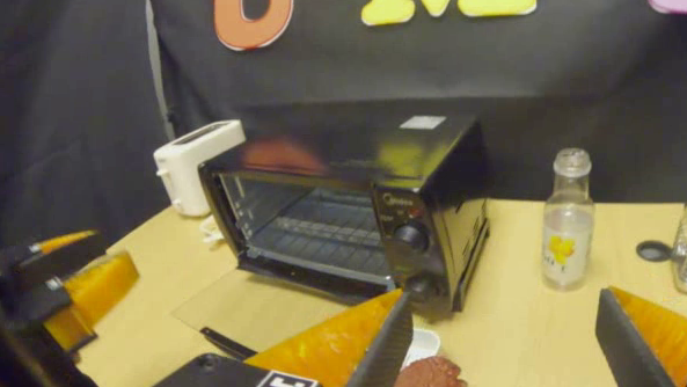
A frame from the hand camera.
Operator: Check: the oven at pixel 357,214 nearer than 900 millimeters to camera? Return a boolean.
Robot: True
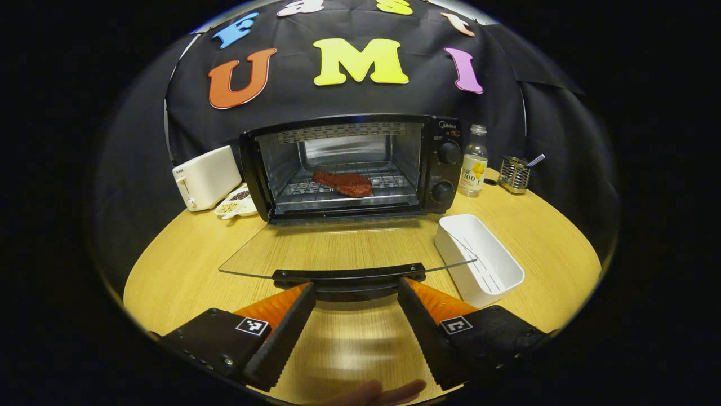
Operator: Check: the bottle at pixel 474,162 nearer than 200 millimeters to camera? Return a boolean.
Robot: False
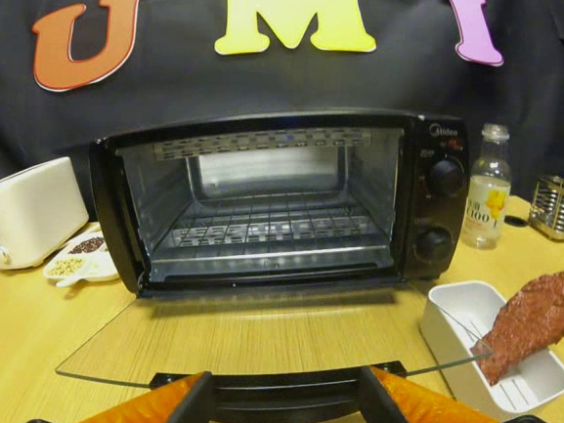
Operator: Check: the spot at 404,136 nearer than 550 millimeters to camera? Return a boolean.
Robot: True
